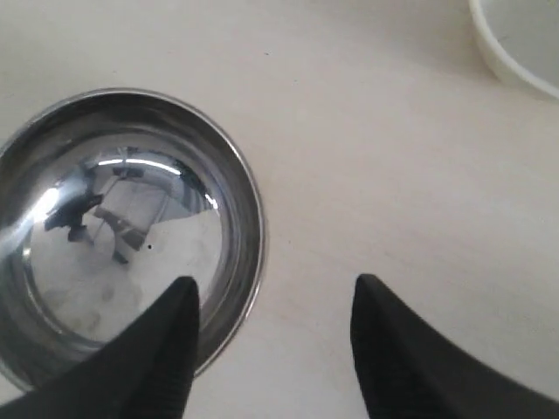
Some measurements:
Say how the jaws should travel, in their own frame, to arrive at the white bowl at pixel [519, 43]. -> right 136 millimeters, up 65 millimeters and forward 153 millimeters
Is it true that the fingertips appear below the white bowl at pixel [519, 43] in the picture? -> yes
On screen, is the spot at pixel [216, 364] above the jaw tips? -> no
